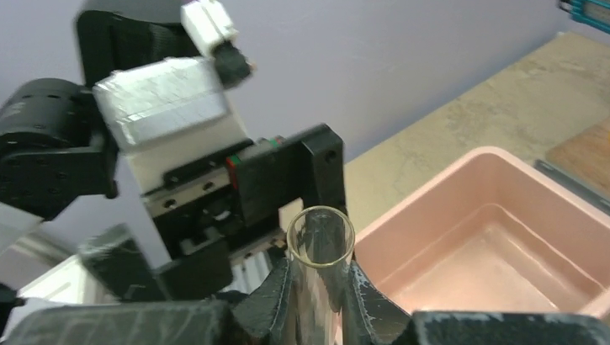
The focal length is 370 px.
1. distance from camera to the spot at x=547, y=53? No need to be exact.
I'd estimate 0.68 m.
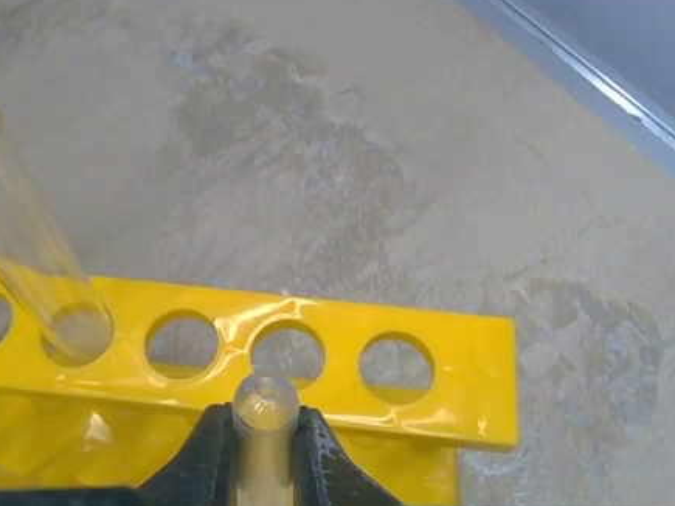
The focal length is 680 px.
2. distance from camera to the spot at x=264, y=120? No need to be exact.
I'd estimate 0.35 m.
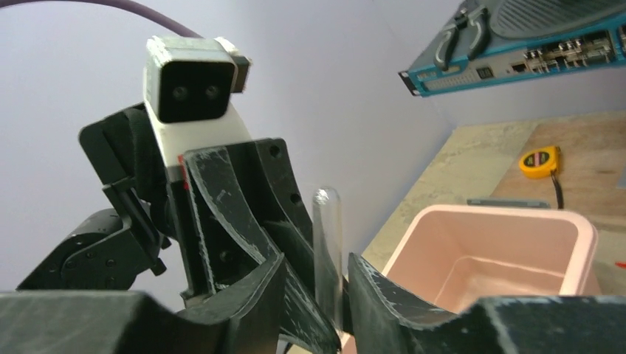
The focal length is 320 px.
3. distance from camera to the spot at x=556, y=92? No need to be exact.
I'd estimate 0.60 m.
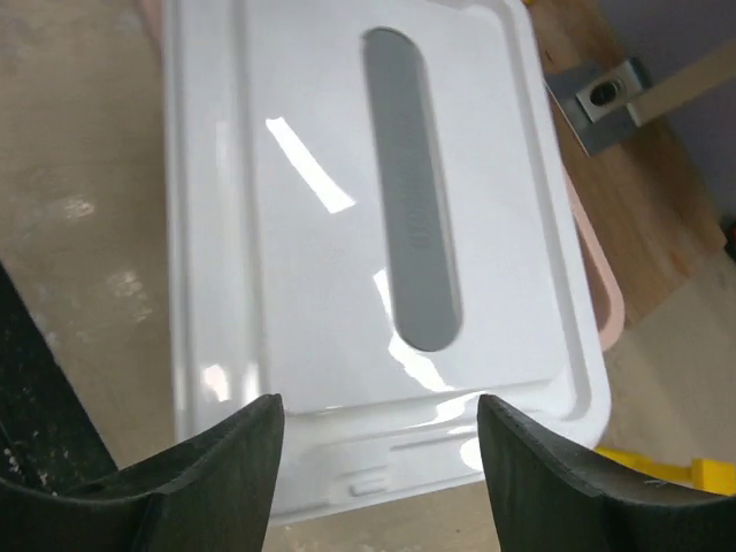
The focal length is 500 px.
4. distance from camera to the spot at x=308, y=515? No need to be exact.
I'd estimate 0.19 m.
